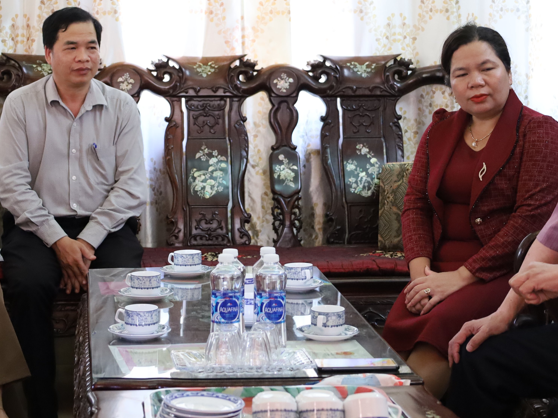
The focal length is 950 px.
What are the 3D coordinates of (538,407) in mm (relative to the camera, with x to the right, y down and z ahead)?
(563, 429, 2120)

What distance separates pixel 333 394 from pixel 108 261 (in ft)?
6.18

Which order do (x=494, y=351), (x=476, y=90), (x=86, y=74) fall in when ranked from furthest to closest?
(x=86, y=74) → (x=476, y=90) → (x=494, y=351)

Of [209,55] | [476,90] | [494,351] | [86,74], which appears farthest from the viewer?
[209,55]

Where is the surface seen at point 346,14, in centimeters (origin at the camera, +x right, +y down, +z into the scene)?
(30, -88, 424)

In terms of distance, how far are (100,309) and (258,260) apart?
481mm

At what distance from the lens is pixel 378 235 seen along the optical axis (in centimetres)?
389

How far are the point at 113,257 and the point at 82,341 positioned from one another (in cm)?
102

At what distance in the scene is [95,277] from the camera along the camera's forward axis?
2831 millimetres

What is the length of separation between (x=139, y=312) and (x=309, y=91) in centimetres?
210

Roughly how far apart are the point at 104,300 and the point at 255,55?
194 centimetres

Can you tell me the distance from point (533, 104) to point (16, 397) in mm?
2779

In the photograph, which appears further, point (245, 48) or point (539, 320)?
point (245, 48)

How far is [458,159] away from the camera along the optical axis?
9.50 feet

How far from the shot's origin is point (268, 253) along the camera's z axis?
2407 millimetres

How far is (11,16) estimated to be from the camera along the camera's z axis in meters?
3.91

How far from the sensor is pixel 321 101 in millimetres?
4221

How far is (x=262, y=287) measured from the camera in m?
2.22

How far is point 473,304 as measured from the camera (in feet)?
8.65

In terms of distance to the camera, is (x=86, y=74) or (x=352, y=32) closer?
(x=86, y=74)

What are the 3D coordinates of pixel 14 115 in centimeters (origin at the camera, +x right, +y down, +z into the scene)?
(-98, -35, 348)

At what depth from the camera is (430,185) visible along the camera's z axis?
9.61 ft

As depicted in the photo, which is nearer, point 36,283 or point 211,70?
point 36,283
